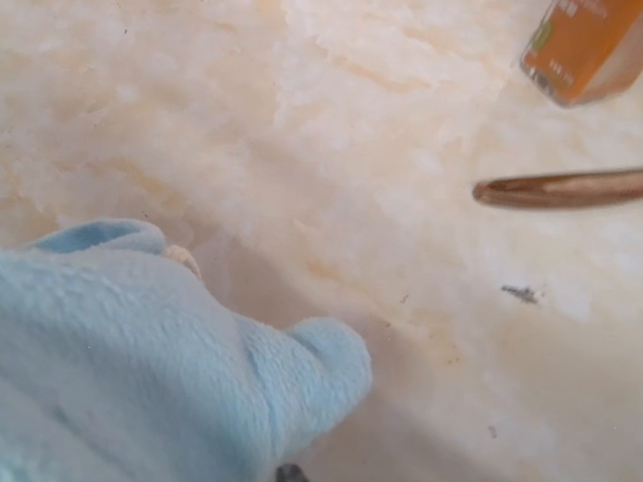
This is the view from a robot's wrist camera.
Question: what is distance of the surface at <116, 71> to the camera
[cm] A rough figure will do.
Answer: 26 cm.

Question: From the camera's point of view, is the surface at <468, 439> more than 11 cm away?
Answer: Yes.

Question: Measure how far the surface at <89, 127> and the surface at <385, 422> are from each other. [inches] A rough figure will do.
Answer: 8 in.

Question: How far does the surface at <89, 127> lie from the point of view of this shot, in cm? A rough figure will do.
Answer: 23 cm.

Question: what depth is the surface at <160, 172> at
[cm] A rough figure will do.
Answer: 22 cm.

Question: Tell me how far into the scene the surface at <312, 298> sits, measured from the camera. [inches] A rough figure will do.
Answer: 8 in.

